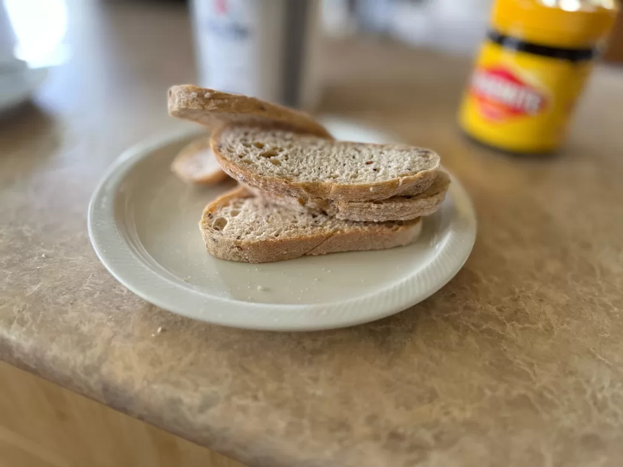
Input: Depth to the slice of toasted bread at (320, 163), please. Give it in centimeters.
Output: ~27.9 cm.
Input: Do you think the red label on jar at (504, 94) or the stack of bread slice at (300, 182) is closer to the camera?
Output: The stack of bread slice.
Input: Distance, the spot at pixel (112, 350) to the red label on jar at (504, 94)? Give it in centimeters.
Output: ~27.0 cm.
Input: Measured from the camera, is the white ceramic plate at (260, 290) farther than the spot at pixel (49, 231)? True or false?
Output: False.
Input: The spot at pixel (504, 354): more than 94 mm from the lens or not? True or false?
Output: True.
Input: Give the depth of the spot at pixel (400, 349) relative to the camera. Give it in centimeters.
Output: ~22.9 cm.
